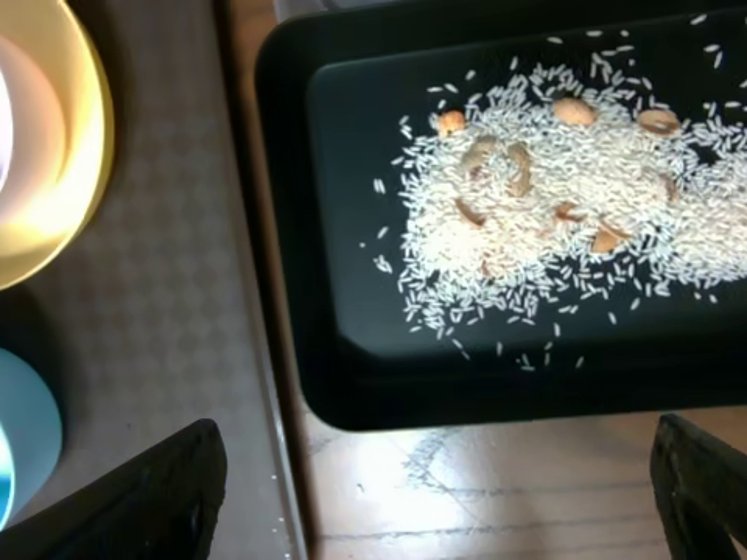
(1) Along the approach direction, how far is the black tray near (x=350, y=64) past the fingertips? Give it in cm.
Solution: 19.7
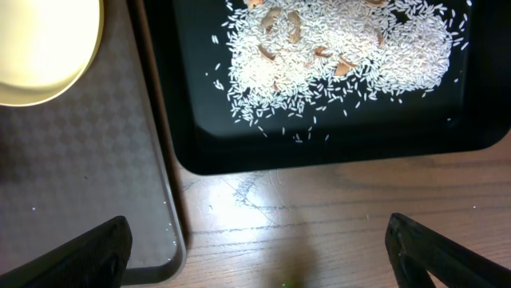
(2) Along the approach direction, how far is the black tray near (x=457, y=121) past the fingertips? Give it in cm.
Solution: 15.4
